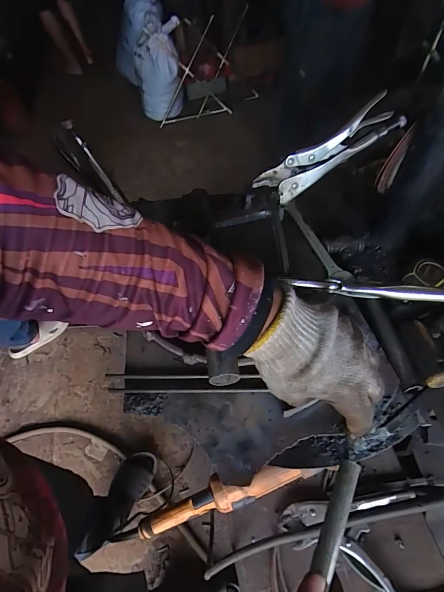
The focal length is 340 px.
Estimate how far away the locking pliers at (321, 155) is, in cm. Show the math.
Opposite edges: (251, 186), (386, 94)
Physical size across the line of sight ≈ 18.7 cm
Apparent size = √((386 − 251)² + (186 − 94)²) = 163 px
Depth = focal length × physical size ÷ apparent size = 340 × 18.7 ÷ 163 = 39.0 cm
